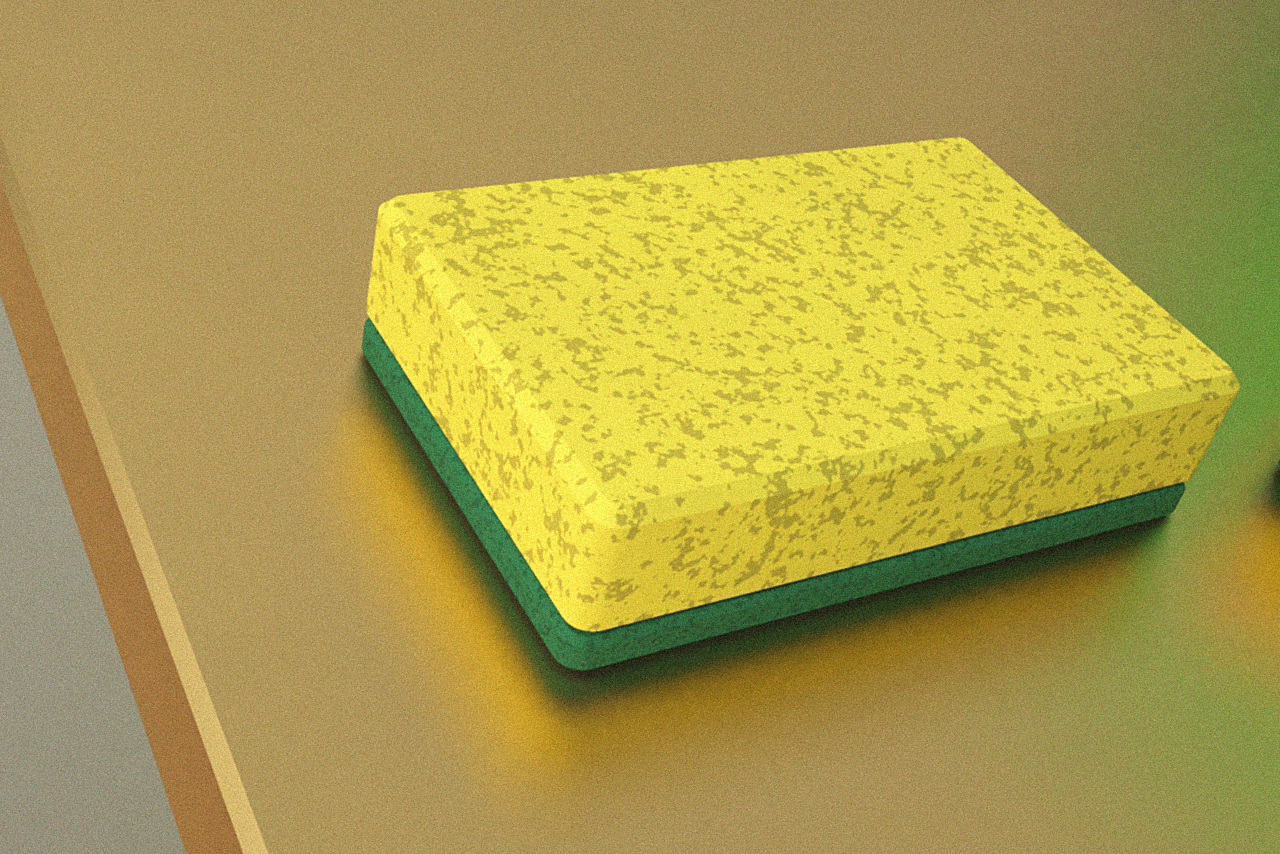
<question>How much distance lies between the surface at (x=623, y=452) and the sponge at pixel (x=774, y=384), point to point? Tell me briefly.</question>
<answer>About 2.8 centimeters apart.</answer>
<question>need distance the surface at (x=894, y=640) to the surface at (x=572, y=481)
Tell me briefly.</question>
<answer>About 5.6 centimeters.</answer>
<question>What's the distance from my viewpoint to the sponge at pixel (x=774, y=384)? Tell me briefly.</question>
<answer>Approximately 22.1 centimeters.</answer>
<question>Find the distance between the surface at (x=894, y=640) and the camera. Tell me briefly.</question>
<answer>Estimated at 22.8 centimeters.</answer>
